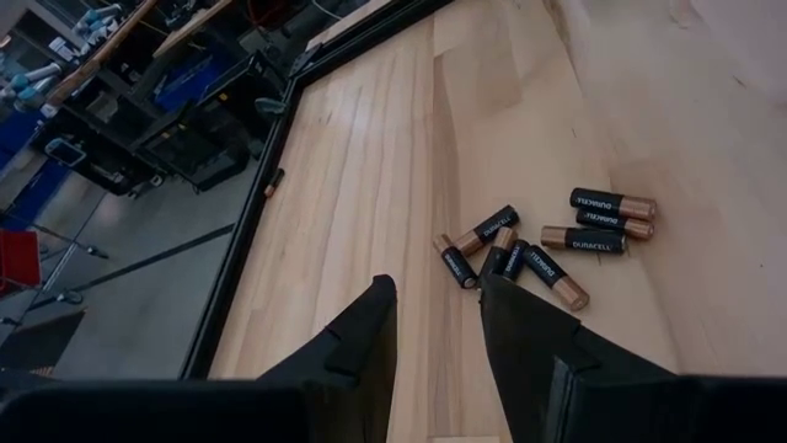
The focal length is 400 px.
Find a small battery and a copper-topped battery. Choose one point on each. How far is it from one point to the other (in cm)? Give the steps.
Small battery: at (594, 201), depth: about 25.4 cm
Copper-topped battery: at (471, 241), depth: about 29.3 cm
Difference in the image plane: about 7.7 cm
Depth difference = 29.3 - 25.4 = 3.9 cm
Distance = sqrt(difference in the image plane^2 + depth difference^2) = sqrt(7.7^2 + 3.9^2) = 8.6 cm
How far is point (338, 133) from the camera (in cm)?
51.7
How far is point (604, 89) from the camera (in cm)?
31.5
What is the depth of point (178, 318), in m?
2.170
